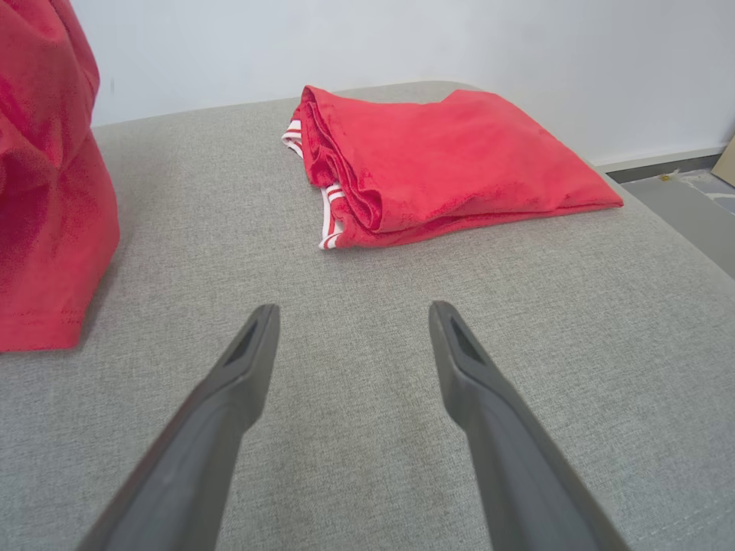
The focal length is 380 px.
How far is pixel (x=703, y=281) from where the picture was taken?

I'd say 22.5 centimetres.

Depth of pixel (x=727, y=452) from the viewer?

Depth: 15.5 centimetres.

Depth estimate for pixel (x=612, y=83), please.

Roughly 72.3 centimetres.

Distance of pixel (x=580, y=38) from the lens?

It's about 65.1 centimetres away.

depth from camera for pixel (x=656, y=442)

Maybe 15.9 centimetres.

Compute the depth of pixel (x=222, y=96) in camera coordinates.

Roughly 56.6 centimetres.

